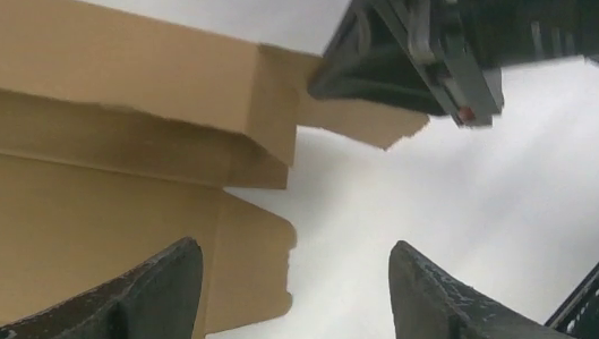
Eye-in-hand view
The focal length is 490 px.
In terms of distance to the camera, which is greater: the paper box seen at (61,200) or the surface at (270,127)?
The paper box seen at (61,200) is further away.
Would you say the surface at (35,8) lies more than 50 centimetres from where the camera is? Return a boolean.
False
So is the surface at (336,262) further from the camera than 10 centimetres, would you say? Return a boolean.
True
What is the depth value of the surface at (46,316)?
Roughly 8.8 centimetres from the viewpoint.
